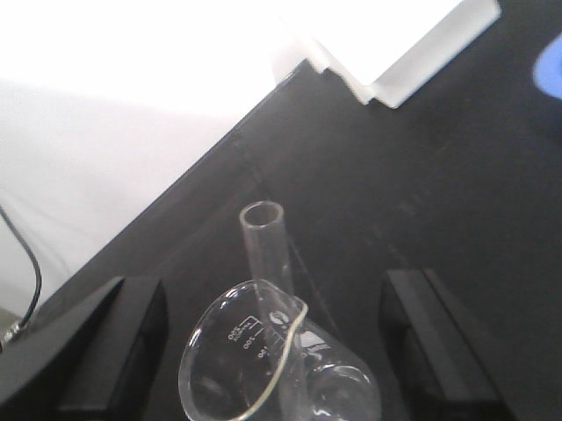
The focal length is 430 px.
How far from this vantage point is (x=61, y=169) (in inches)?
25.09

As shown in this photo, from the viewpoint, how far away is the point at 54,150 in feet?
2.039

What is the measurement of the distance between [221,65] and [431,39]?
12.79 inches

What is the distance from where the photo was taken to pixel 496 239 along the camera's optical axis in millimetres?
292

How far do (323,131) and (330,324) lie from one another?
0.855 feet

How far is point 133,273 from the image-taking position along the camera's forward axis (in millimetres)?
612

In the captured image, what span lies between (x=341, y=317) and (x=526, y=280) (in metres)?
0.131

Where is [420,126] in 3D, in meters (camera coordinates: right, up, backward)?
(0.140, 0.061, -0.412)

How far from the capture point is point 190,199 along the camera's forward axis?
2.166 ft

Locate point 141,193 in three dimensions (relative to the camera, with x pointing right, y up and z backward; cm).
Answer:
(-20.7, -0.4, -68.6)

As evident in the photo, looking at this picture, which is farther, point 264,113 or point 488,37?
point 264,113

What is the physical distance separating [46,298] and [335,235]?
56.2 cm

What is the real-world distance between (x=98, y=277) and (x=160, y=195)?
0.158m

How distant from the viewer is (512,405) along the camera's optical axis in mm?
67

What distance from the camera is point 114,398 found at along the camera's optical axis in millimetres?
72

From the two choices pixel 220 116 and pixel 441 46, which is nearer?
pixel 441 46

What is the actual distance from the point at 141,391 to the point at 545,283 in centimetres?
25.0

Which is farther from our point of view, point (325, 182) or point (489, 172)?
point (325, 182)

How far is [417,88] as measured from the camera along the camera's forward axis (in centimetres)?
42.2

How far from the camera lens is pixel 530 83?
357mm

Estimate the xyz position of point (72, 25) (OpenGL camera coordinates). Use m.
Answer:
(-0.255, 0.211, -0.556)

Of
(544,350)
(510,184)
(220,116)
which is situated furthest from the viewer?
(220,116)

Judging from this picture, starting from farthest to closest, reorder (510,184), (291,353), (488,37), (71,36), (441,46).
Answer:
(71,36)
(488,37)
(441,46)
(510,184)
(291,353)
